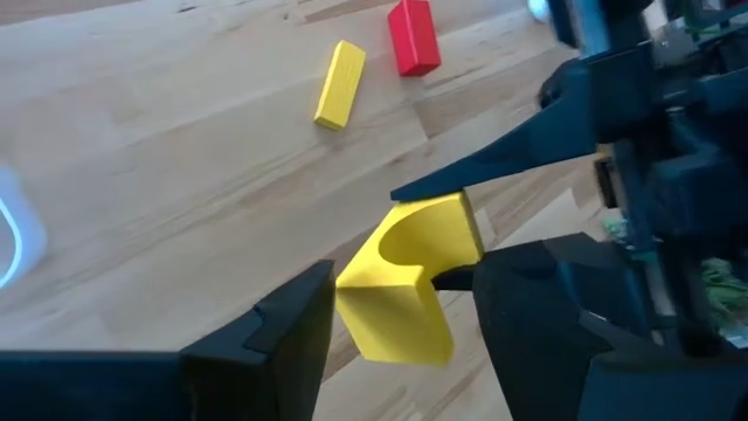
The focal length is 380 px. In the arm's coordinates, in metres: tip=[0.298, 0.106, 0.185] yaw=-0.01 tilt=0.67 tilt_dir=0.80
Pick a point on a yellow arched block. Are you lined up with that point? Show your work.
Yellow arched block: pixel (407, 281)
Where the gripper would land if lowered vertically: (411, 280)
Offset right in the image ≈ -0.001 m
Offset up in the image ≈ 0.000 m
Image right, in the arm's axes = (cos(yaw), sin(yaw)) = (cos(-0.01), sin(-0.01)) = (1.000, -0.010)
Image up, in the arm's axes = (-sin(yaw), cos(yaw)) = (0.010, 1.000)
Move = offset right × image right + offset up × image up = -0.001 × (1.000, -0.010) + 0.000 × (0.010, 1.000) = (-0.001, 0.000) m
Goal = tip + move = (0.298, 0.106) + (-0.001, 0.000) = (0.297, 0.106) m
Distance to move = √((-0.001)² + 0.000²) = 0.001 m
Lined up (within 0.02 m)? 0.001 < 0.02, so yes
